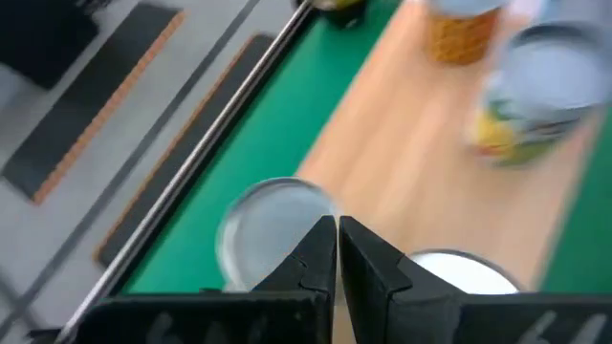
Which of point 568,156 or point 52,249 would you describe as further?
point 52,249

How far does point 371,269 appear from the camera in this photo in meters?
0.068

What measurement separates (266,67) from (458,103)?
0.336m

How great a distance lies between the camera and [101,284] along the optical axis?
43.7 centimetres

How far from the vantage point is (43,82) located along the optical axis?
6.263 ft

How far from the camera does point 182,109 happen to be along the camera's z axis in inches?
64.89

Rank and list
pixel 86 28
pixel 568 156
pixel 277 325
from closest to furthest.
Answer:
pixel 277 325 < pixel 568 156 < pixel 86 28

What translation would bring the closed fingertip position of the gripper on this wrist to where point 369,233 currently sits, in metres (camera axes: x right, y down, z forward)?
(0.007, -0.002, -0.021)

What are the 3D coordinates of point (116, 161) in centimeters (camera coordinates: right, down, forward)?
(-101.3, -6.9, 161.6)

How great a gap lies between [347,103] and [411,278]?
0.247 m

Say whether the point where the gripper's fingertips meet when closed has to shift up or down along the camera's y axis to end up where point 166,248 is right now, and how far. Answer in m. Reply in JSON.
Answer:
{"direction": "down", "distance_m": 0.087}

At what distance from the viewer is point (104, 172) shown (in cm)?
161.0

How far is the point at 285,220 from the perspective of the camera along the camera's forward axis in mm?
162

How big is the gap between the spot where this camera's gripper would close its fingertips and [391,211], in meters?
0.149

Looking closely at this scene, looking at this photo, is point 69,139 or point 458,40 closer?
point 458,40

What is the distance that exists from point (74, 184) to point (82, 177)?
5.9cm

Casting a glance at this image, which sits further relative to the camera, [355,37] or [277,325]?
[355,37]

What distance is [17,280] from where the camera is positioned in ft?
4.883

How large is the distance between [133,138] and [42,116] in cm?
75.3

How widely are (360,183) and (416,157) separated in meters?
0.051

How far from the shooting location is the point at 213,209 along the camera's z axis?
44.8 cm

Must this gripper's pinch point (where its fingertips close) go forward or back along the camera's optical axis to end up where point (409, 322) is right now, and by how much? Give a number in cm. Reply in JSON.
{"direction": "back", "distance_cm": 6.1}

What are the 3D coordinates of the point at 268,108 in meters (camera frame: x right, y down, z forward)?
(-0.064, -0.105, 0.491)

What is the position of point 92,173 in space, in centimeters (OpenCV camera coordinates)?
(-114.7, -0.8, 162.6)

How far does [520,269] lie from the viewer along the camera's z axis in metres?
0.211

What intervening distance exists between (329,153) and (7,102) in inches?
105.18

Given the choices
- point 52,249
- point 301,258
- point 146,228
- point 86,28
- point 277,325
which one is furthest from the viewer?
point 86,28
